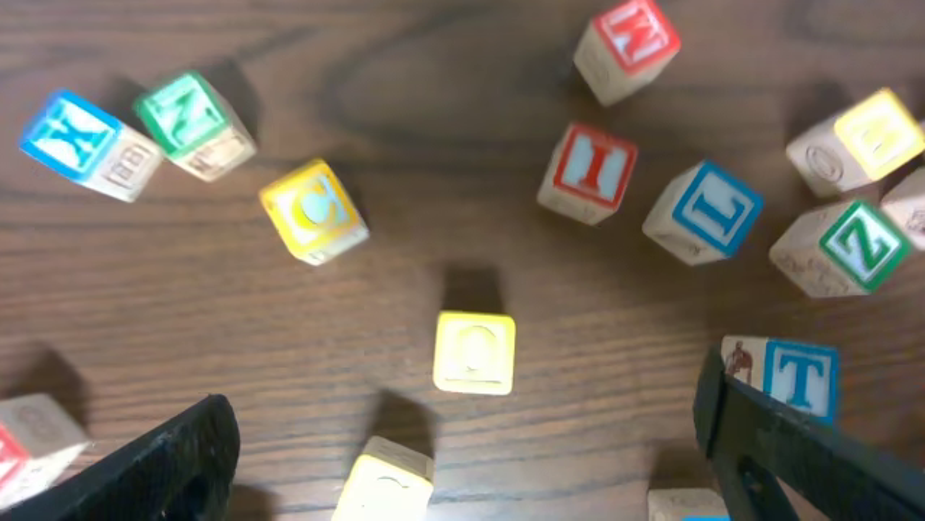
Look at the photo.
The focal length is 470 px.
1. If the block at (704,212) rolls and bumps the yellow cube at (473,356), does the yellow cube at (473,356) get pushed right or left as the camera sees it?
Options: left | right
left
2. If this photo were printed mirror-reversed across a two-page spread, which page would the block at (704,212) be on, left or right?
Options: left | right
left
3. If crop_x is updated from the wooden cube at (630,42)'s center x to the yellow cube at (473,356)'s center x, does the crop move toward the left or right?
Options: left | right
left
4. In the camera's view, which way, left or right, should the wooden cube at (630,42) be pushed to move it away from the gripper?
Options: left | right
right
